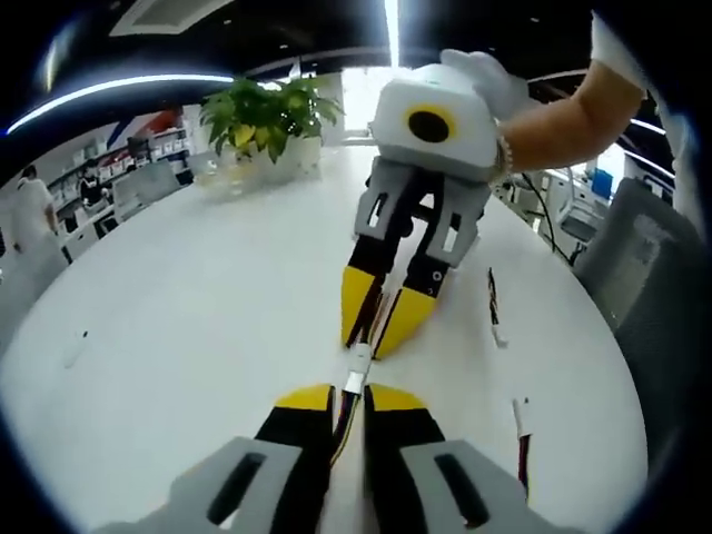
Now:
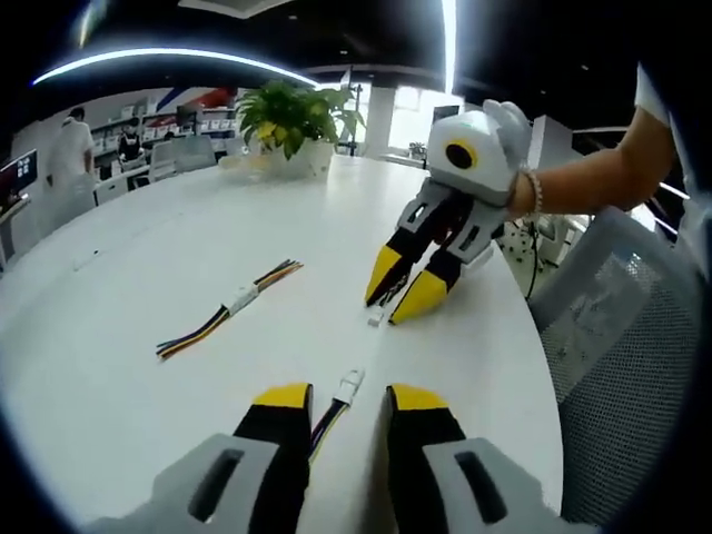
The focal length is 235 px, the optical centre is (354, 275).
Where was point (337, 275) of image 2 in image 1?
hidden
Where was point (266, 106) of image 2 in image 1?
[235, 109]
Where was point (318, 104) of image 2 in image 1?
[296, 95]
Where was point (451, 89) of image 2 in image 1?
[397, 62]
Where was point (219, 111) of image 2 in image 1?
[170, 133]
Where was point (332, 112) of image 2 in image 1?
[309, 103]
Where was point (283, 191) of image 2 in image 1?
[282, 199]
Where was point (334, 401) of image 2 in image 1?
[519, 431]
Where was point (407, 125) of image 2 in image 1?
[359, 105]
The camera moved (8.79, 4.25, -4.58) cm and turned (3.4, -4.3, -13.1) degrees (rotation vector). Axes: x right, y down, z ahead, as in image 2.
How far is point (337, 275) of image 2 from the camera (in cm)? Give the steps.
Same point in image 1: hidden, so can't triangulate
Depth ≈ 22.9 cm
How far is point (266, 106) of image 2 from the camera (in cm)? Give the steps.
Same point in image 1: (235, 109)
Lens distortion: too large to triangulate
Depth ≈ 48.3 cm
